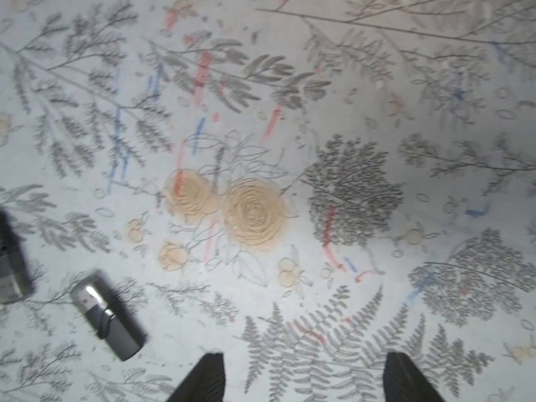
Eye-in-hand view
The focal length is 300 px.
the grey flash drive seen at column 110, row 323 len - 0.054 meters
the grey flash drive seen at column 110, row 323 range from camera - 0.187 meters
